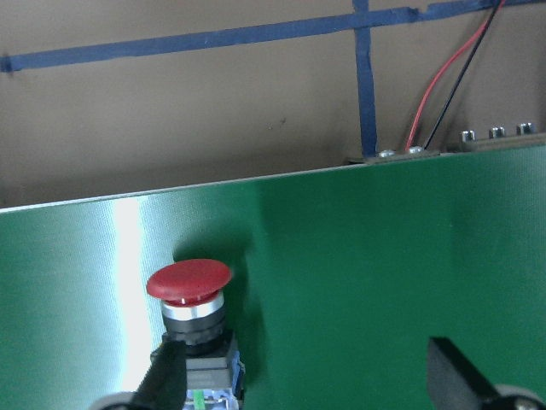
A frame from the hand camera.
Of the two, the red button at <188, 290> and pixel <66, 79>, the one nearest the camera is the red button at <188, 290>.
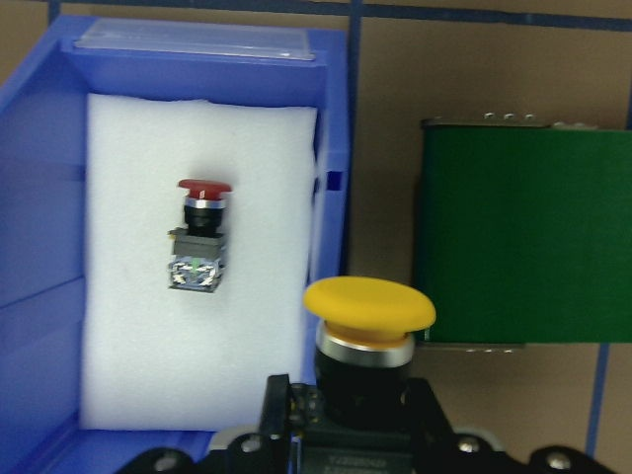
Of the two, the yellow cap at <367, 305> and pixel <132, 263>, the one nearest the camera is the yellow cap at <367, 305>.
